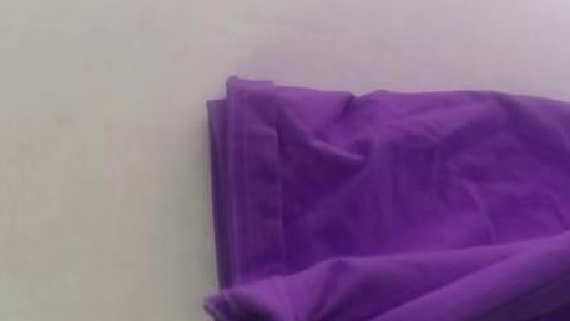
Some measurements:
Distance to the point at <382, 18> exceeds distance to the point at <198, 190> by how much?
5 centimeters
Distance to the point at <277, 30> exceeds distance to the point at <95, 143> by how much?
4 centimeters
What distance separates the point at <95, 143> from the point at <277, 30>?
11 centimeters
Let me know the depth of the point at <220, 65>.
22 centimeters
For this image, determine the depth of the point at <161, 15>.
22 centimeters
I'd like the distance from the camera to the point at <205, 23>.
22 centimeters
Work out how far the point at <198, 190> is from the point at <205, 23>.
9 centimeters
